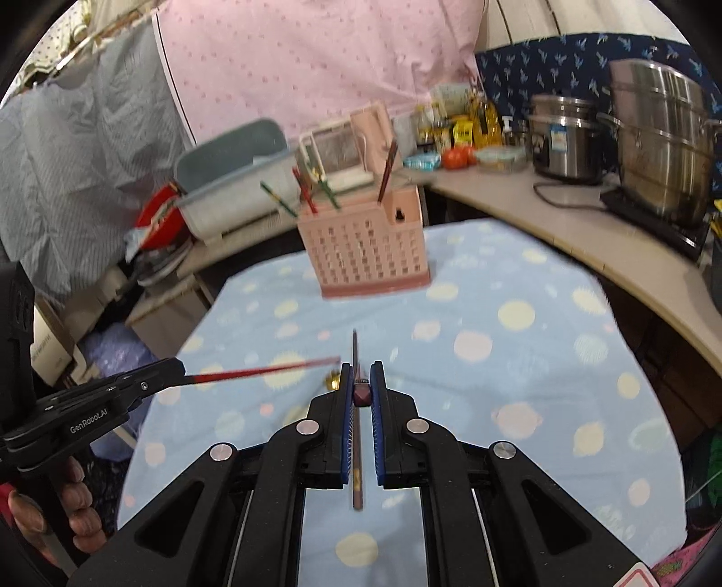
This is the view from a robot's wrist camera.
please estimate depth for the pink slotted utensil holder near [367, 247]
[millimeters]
403 millimeters.
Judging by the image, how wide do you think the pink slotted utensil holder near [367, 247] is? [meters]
0.178 meters.
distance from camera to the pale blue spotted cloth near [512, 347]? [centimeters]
29.2 centimeters.
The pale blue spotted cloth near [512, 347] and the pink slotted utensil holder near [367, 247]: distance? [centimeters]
24.2 centimeters.
